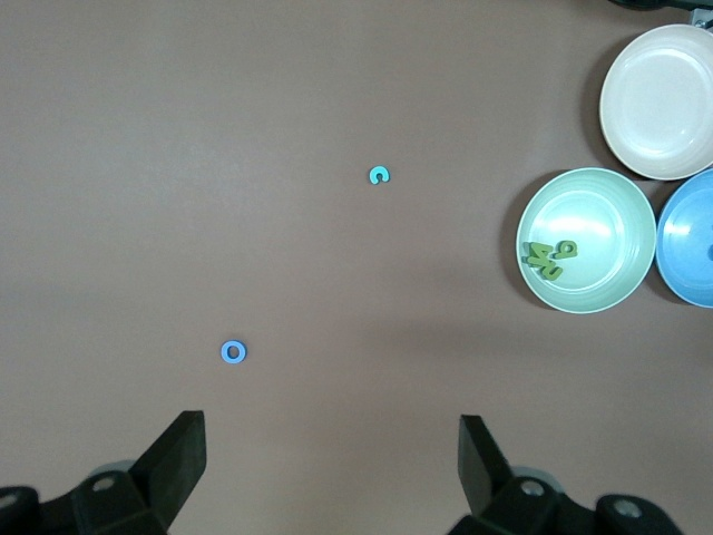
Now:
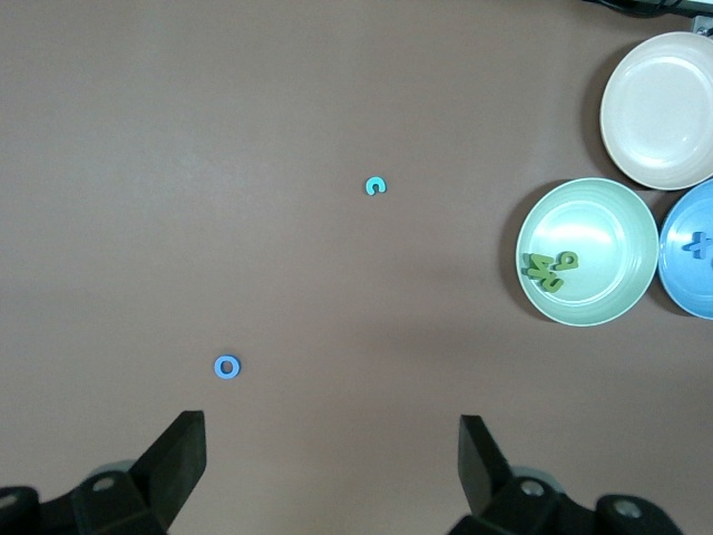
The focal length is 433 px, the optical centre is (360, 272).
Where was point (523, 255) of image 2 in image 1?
[523, 244]
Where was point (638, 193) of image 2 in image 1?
[637, 183]
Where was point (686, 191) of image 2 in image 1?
[683, 181]
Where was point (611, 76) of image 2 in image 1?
[610, 68]
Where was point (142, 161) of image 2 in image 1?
[151, 150]
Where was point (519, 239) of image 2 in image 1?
[520, 228]
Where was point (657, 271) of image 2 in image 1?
[655, 260]
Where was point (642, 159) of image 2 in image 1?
[640, 150]
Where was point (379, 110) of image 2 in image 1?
[383, 101]
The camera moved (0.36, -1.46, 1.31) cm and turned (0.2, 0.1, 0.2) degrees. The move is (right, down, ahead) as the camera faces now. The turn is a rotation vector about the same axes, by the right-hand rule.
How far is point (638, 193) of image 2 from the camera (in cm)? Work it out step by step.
Match in image 1: (637, 183)
Lens distortion: small
With the camera's turn undone = (637, 183) rotated by (-0.2, -0.1, -0.2) degrees = (635, 184)
Parallax in y = 184 − 193 = -9 px, too small to triangulate
Depth ≈ 59.1 cm
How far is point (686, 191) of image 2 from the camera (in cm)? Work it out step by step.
Match in image 1: (683, 181)
Lens distortion: small
With the camera's turn undone = (683, 181) rotated by (-0.2, -0.1, -0.2) degrees = (681, 182)
Parallax in y = 182 − 191 = -9 px, too small to triangulate
Depth ≈ 59.6 cm
